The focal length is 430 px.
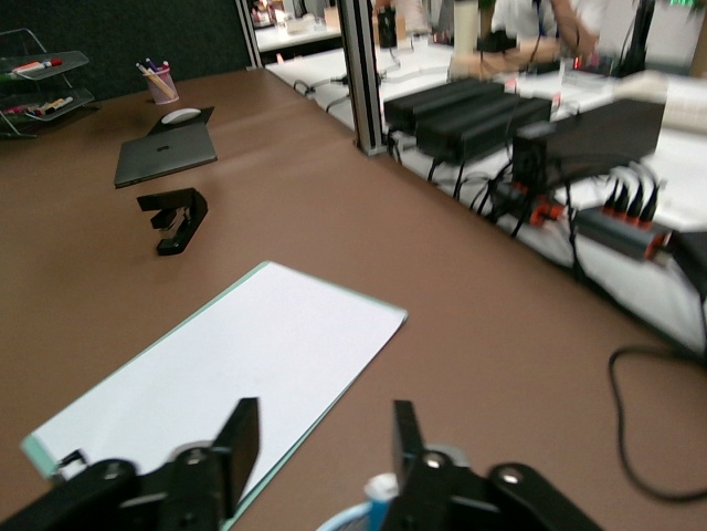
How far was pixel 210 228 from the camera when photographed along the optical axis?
26.15 inches

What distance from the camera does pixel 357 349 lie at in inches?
16.33

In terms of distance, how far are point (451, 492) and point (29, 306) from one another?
63.8cm

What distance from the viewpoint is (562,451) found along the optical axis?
30.7cm

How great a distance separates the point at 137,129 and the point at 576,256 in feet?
3.954

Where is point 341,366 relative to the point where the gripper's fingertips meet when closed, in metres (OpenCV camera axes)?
(-0.002, 0.033, 0.235)

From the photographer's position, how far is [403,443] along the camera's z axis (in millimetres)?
125

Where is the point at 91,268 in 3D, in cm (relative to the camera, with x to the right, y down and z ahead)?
(-38.5, 0.1, 61.6)

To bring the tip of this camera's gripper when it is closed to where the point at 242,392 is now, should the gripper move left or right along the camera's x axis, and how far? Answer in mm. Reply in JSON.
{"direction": "left", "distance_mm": 93}

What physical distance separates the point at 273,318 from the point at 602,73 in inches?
40.62

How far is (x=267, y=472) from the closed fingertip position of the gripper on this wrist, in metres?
0.195

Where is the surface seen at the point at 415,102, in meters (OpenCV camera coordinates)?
(0.122, -0.337, 0.870)

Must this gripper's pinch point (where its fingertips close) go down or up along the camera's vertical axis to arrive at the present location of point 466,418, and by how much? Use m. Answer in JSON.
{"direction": "down", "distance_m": 0.060}

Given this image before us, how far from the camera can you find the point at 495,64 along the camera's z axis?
111.4 cm

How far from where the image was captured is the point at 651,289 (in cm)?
43.4

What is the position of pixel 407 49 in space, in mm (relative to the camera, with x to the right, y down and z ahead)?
(193, -826, 1610)

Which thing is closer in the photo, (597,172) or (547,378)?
(547,378)

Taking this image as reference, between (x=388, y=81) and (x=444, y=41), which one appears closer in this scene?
(x=388, y=81)

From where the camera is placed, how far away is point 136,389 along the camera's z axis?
1.341 ft

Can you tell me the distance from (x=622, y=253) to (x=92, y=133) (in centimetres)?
139.9

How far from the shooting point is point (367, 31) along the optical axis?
0.722 metres

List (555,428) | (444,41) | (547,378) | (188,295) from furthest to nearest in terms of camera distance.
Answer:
(444,41) → (188,295) → (547,378) → (555,428)

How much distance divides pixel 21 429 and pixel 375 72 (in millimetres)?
711

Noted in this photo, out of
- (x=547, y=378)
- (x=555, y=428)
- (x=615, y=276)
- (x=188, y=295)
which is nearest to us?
(x=555, y=428)

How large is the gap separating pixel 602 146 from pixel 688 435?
0.448 meters

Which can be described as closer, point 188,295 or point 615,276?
point 615,276

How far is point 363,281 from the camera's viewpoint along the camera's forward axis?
503 mm
